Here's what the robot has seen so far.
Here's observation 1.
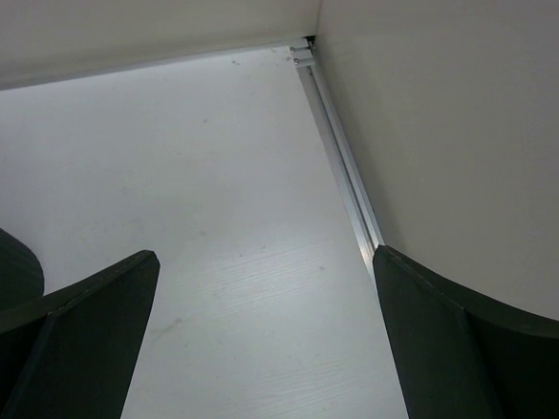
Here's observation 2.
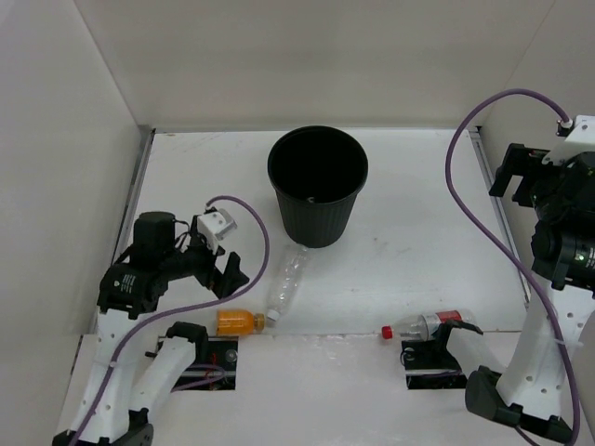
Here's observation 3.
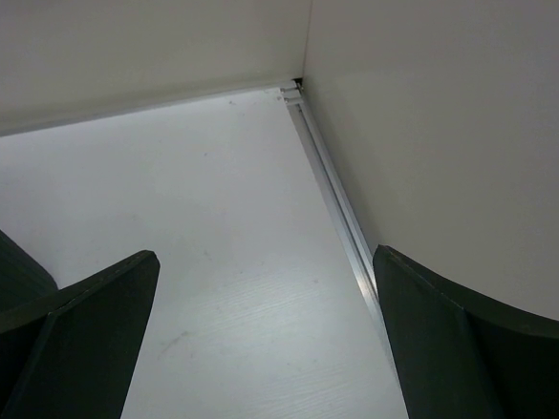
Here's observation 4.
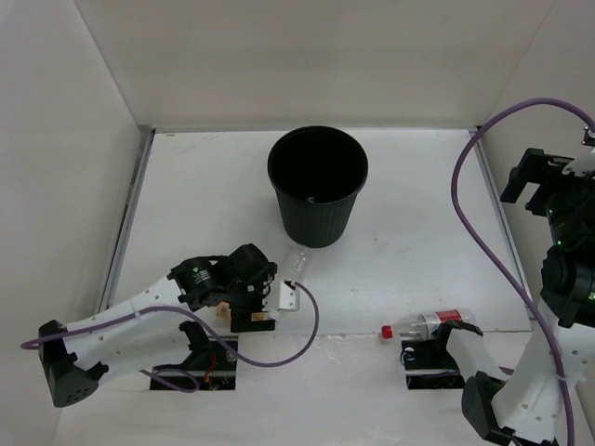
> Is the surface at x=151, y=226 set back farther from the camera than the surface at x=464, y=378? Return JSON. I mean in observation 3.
{"result": true}
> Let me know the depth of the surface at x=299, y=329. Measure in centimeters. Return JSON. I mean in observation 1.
{"result_cm": 52.4}
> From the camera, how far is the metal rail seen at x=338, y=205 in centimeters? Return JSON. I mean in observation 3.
{"result_cm": 68.8}
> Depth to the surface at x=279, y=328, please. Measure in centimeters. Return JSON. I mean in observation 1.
{"result_cm": 52.3}
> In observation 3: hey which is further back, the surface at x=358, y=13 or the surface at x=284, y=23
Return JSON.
{"result": "surface at x=284, y=23"}
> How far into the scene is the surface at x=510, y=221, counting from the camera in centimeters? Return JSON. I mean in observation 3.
{"result_cm": 36.3}
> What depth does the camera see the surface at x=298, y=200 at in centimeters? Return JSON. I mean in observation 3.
{"result_cm": 67.9}
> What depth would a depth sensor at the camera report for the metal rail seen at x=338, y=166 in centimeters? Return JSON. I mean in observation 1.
{"result_cm": 63.2}
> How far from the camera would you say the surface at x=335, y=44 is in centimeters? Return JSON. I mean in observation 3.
{"result_cm": 63.2}
